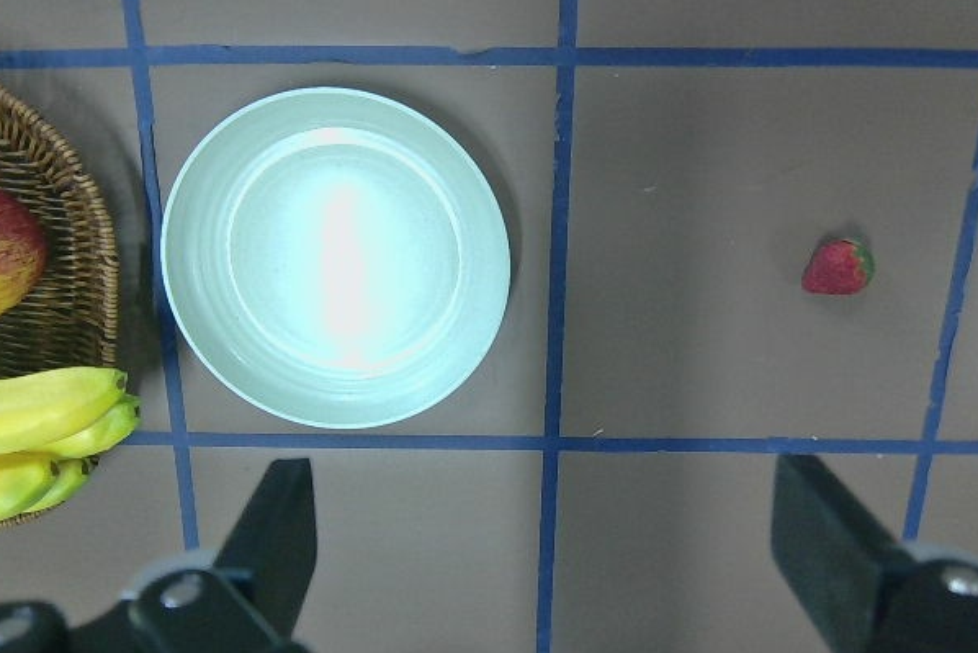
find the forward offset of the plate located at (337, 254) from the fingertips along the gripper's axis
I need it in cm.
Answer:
approx. 29.3 cm
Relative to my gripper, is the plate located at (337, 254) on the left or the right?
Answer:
left
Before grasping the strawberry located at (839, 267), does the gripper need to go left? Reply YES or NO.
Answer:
NO
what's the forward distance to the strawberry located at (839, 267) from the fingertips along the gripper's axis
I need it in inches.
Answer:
approx. 11.0 in
